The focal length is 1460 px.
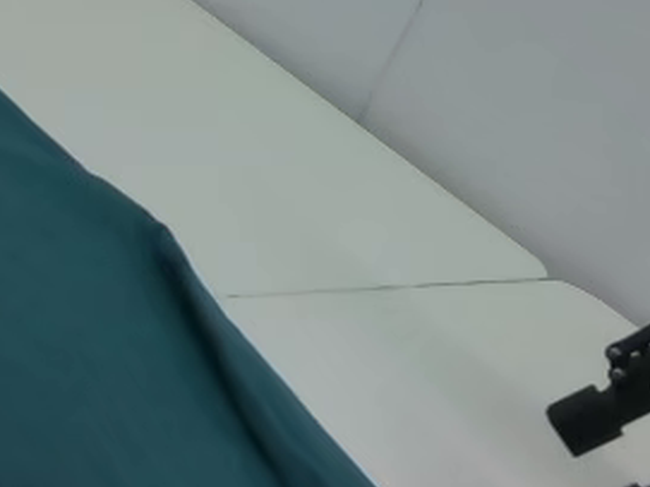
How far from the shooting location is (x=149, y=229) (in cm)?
68.7

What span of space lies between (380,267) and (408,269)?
0.082 feet

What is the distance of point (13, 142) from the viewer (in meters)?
0.71

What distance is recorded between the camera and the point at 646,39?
37.07 inches

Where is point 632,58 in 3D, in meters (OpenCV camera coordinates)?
(0.195, -0.119, 0.949)

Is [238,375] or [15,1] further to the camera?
[15,1]

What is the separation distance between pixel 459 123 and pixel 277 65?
17.2 centimetres

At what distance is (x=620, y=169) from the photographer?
0.96 meters

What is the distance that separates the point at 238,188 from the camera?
2.702ft

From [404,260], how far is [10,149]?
254 mm

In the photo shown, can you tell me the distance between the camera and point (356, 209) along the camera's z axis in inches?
35.01

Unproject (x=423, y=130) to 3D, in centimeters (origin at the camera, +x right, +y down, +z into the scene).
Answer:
(7.0, -8.1, 104.9)

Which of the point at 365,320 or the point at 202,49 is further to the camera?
the point at 202,49

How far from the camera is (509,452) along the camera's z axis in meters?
0.68

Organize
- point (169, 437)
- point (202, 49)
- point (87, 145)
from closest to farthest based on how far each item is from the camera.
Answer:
point (169, 437)
point (87, 145)
point (202, 49)

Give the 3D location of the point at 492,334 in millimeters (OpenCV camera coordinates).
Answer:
(90, 49, 809)

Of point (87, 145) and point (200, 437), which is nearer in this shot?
point (200, 437)

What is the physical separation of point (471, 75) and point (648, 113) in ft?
0.44

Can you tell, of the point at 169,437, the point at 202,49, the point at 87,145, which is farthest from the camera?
the point at 202,49

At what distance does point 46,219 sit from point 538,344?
0.31 meters

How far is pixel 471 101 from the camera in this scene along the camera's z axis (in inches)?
40.30

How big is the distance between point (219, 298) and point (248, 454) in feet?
0.43

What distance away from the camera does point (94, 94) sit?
0.85 metres
